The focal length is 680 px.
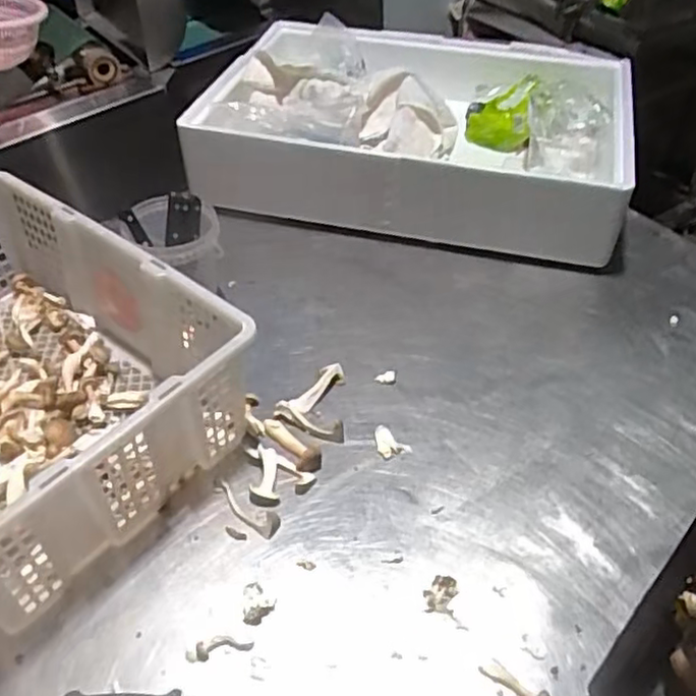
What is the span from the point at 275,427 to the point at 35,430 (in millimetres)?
264

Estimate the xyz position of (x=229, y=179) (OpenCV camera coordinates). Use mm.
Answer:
(-190, -270, 1099)

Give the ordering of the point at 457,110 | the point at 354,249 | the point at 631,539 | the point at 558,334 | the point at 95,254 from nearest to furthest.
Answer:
the point at 631,539
the point at 95,254
the point at 558,334
the point at 354,249
the point at 457,110

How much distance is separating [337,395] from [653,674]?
1.423ft

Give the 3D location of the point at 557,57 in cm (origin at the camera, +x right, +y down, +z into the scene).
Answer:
(44.4, -61.7, 145.4)

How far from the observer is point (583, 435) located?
0.810 meters

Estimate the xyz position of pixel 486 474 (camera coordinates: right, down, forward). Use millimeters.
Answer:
(155, 141, 764)

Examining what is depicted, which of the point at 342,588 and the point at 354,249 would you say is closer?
the point at 342,588

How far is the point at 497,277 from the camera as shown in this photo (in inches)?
39.99

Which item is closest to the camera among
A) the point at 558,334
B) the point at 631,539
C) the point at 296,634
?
the point at 296,634

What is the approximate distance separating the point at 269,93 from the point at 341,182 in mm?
267

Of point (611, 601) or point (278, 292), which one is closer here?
point (611, 601)

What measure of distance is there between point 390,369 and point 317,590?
30.9cm

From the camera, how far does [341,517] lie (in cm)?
71.4

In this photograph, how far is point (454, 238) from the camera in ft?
3.567

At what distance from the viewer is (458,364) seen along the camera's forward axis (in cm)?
90.2

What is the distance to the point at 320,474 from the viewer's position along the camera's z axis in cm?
74.9

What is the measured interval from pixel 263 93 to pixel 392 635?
91.9cm

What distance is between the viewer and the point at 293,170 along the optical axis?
3.480ft

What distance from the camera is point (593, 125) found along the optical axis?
1.197 metres

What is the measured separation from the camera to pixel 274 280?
1.014 m

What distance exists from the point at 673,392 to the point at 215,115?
0.809 meters
